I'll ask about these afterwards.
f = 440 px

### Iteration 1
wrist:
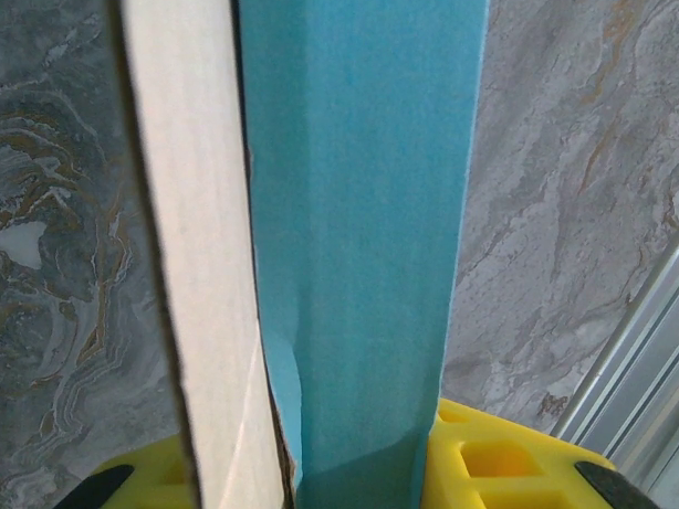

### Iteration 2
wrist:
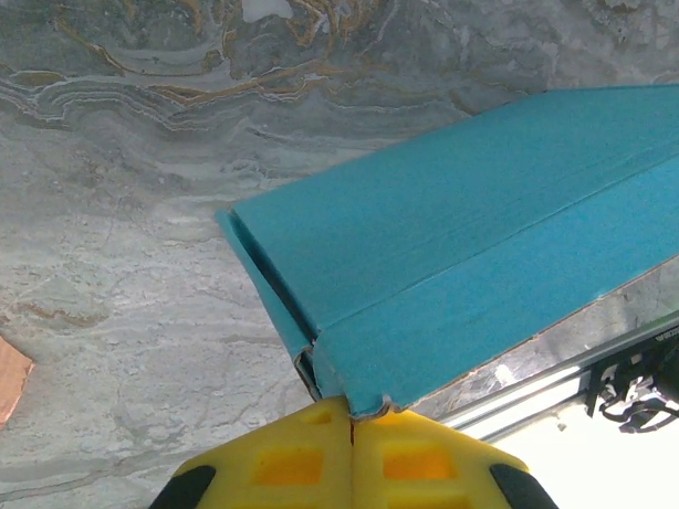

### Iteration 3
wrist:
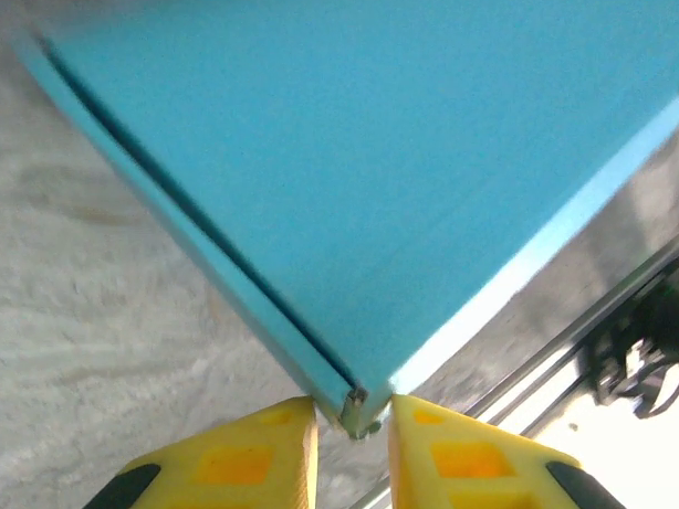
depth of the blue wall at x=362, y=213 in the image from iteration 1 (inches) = 2.2
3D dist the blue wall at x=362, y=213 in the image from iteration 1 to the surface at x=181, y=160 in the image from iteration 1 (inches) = 1.0
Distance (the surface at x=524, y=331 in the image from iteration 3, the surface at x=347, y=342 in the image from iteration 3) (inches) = 9.8
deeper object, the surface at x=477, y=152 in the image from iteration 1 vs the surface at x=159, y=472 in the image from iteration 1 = surface at x=477, y=152 in the image from iteration 1
